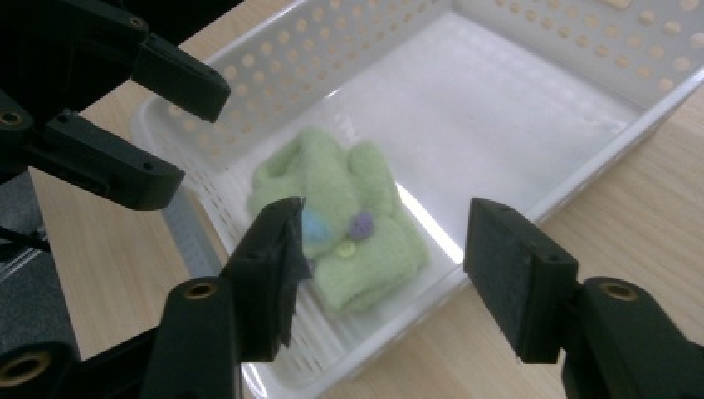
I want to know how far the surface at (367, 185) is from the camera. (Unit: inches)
about 8.5 inches
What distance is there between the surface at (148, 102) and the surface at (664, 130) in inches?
about 13.3 inches
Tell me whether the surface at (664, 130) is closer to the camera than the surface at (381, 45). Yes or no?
yes
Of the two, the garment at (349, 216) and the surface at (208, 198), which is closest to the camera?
the garment at (349, 216)
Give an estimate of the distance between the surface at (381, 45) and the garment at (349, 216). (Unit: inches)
about 7.2 inches
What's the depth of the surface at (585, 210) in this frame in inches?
about 8.6 inches
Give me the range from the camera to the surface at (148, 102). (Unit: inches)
about 9.4 inches
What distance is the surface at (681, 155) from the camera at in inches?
about 8.7 inches
